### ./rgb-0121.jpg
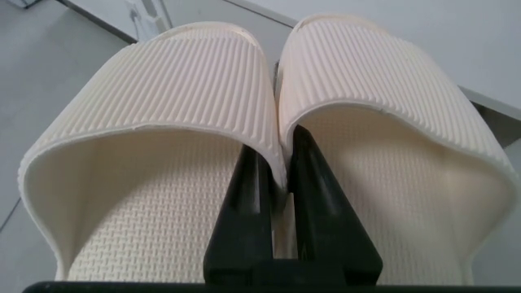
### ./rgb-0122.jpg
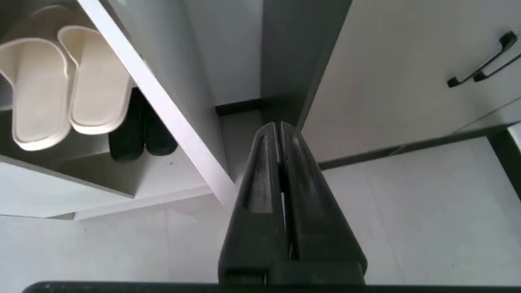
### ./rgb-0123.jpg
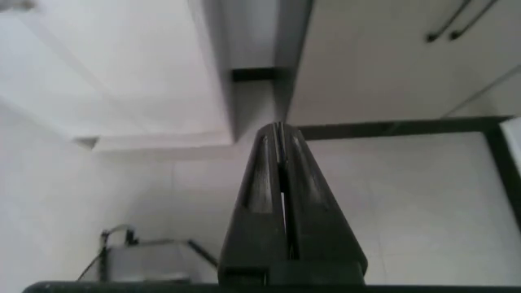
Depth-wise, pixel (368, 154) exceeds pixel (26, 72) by 1.5 ft.
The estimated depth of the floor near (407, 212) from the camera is 3.4 ft.
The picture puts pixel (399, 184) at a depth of 3.5 ft.
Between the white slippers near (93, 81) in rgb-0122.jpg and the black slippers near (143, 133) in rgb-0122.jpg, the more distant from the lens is the black slippers.
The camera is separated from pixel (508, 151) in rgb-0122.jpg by 3.3 ft.
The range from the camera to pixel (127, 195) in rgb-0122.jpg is 2.6 ft.
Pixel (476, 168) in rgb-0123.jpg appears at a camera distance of 3.6 ft.
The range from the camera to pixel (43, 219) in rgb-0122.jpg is 3.1 ft.
